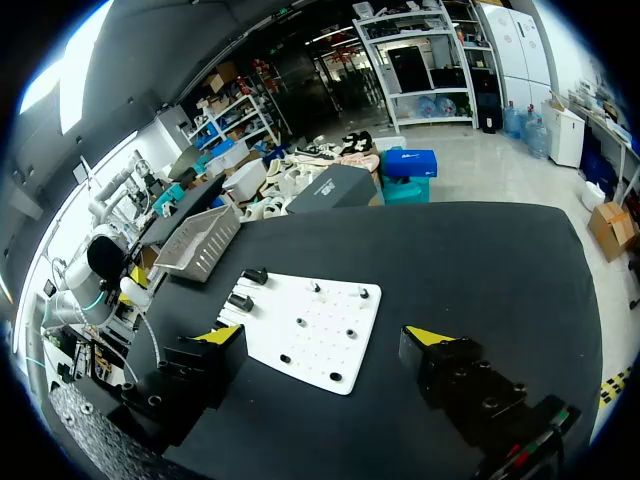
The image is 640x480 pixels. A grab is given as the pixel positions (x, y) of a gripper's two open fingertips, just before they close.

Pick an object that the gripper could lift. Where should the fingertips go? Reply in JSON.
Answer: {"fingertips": [[239, 316], [250, 294]]}

